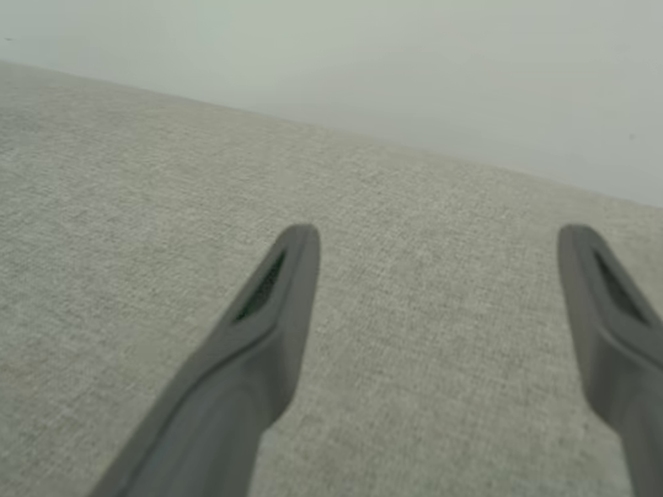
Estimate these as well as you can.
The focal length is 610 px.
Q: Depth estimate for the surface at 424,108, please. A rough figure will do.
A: Roughly 51 cm.
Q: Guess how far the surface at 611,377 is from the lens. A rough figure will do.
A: Roughly 8 cm.
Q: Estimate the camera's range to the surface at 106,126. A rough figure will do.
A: Roughly 32 cm.
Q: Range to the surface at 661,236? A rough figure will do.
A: Roughly 24 cm.
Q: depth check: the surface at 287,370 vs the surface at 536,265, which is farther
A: The surface at 536,265.
